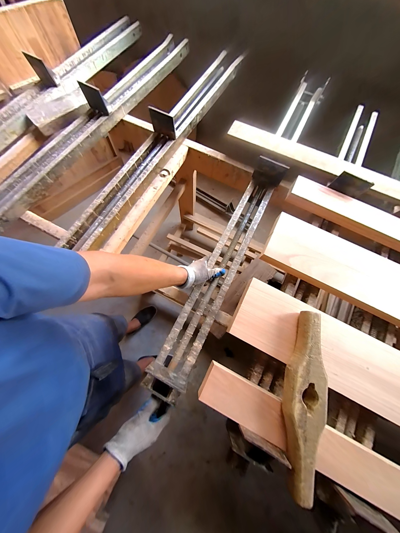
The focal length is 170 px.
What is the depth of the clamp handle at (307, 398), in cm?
40.9
